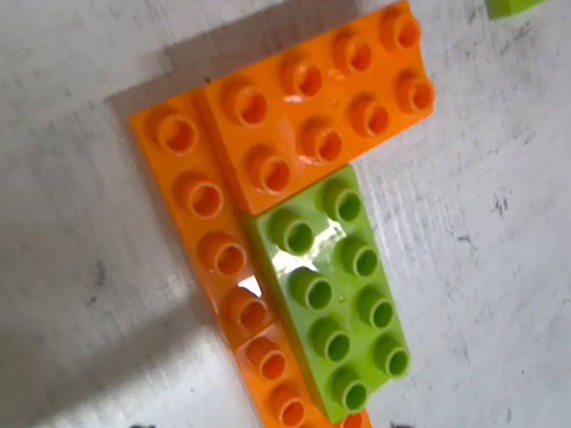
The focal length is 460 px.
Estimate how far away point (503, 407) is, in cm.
19.5
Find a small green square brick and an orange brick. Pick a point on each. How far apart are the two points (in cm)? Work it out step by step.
Small green square brick: pixel (313, 239), depth: about 11.4 cm
Orange brick: pixel (299, 111), depth: about 11.3 cm
Offset across the image: about 3.0 cm
Depth offset = 11.4 - 11.3 = 0.1 cm
Straight-line distance = sqrt(offset across the image^2 + depth offset^2) = sqrt(3.0^2 + 0.1^2) = 3.0 cm
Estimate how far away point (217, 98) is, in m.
0.10
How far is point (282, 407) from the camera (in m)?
0.13
